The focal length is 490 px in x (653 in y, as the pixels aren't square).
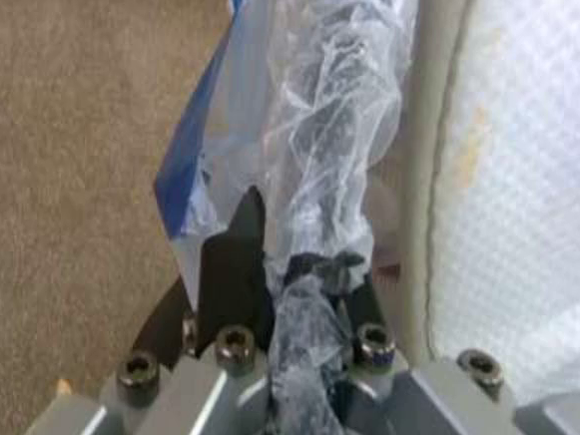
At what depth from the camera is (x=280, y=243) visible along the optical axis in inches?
4.85

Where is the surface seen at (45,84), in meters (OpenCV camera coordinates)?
(-0.249, -0.103, 0.471)

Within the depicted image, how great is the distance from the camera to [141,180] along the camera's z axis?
488 mm

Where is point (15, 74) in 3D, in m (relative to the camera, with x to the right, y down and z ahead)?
(-0.274, -0.108, 0.458)

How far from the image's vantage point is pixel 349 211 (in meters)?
0.12

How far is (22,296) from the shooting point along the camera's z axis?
15.10 inches

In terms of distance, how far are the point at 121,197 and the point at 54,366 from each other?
0.471 feet

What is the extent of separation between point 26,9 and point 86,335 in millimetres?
284

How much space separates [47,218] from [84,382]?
0.390ft

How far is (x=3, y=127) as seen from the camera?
16.90 inches

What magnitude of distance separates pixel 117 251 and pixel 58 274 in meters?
0.06

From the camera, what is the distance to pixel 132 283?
0.44m

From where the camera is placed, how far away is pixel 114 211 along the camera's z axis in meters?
0.46

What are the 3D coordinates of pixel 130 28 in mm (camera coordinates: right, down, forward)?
(-188, -168, 560)

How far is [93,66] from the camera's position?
51.1 cm

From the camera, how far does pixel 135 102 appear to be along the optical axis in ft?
1.71
